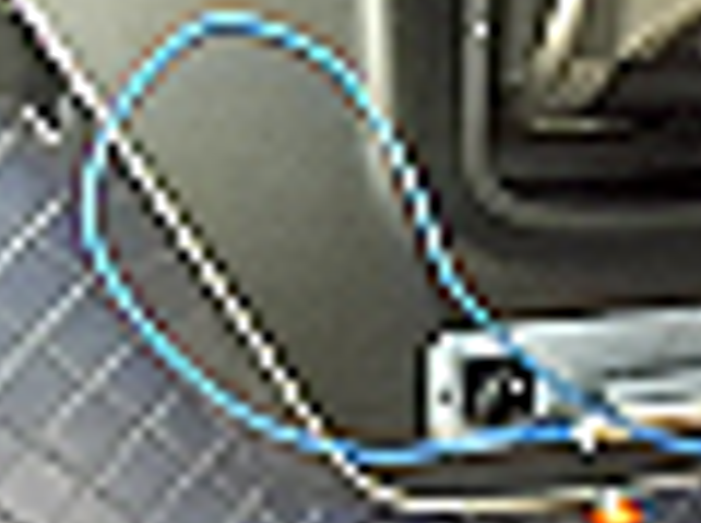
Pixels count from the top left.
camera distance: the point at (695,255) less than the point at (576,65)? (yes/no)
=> No
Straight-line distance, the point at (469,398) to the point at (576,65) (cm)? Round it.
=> 15 cm
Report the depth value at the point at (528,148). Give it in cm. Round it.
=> 50 cm
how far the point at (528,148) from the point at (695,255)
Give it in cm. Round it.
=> 10 cm
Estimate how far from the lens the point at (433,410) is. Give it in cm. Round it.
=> 46 cm
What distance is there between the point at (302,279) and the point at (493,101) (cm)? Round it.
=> 11 cm
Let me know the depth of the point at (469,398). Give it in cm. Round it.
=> 46 cm
